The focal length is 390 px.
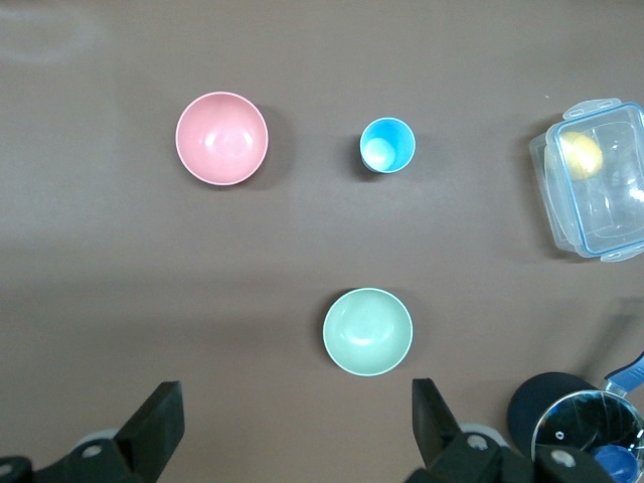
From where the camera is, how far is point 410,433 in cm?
64.3

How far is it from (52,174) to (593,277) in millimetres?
885

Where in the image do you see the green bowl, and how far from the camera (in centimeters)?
(368, 331), 62.1 centimeters

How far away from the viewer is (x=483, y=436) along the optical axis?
4.16 inches

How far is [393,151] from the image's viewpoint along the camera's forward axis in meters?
0.61

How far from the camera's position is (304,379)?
0.64 metres

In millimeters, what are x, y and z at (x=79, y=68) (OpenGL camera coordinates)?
(-383, 273, -604)

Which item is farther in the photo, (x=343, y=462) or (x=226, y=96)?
(x=343, y=462)

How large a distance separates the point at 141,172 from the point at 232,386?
0.38 meters

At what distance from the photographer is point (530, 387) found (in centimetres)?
61.8

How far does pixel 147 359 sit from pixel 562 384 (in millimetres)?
656

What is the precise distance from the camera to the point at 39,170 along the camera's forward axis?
61.2 cm

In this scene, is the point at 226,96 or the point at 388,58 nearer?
the point at 226,96

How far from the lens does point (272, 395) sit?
637mm

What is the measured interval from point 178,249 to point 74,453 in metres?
0.55

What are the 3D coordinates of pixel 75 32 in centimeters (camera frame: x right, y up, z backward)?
(-38.7, 32.8, -60.1)

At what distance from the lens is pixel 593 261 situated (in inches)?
24.72
